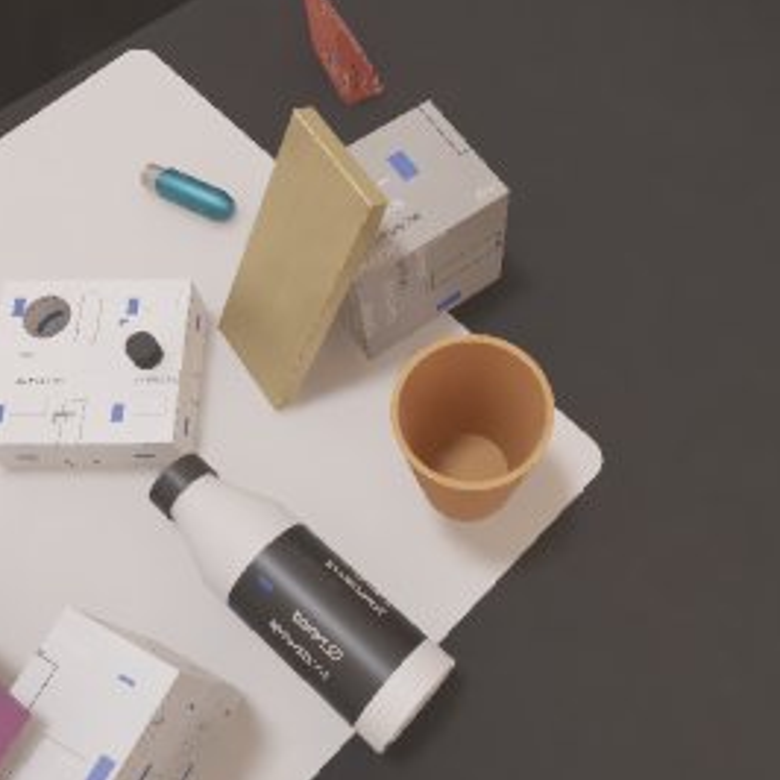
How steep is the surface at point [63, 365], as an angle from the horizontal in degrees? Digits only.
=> 0
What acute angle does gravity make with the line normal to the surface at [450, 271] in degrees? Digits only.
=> 90
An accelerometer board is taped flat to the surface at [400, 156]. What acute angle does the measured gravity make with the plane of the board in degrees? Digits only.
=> 90
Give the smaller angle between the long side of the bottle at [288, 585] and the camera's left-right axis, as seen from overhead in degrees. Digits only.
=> 42
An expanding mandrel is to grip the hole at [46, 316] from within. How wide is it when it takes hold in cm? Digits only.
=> 2.4
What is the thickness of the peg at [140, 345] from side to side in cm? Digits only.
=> 1.5
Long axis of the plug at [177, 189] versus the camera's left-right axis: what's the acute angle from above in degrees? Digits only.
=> 28
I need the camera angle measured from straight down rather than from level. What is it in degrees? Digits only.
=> 22
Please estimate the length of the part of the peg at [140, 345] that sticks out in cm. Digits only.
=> 1.2
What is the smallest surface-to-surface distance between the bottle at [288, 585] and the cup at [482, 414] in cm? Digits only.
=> 4.6
